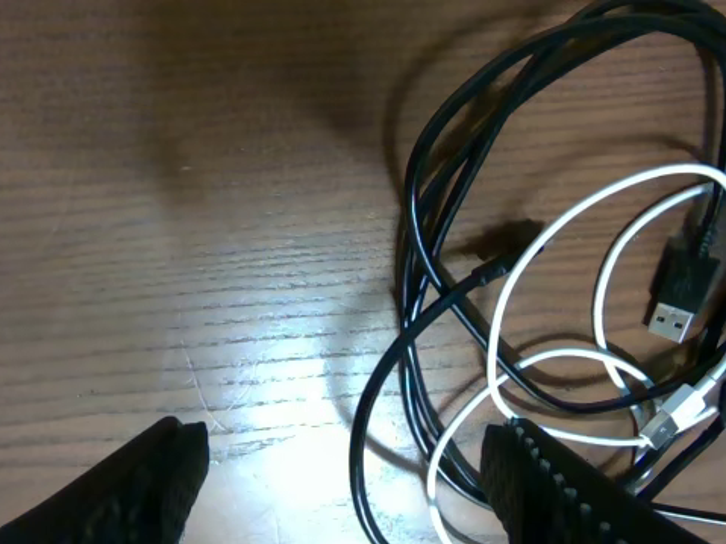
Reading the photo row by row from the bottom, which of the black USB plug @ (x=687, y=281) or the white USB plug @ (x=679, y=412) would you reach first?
the white USB plug

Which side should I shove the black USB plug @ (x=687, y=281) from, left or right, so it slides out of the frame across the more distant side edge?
right

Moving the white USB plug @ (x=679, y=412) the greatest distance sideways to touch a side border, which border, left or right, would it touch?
left

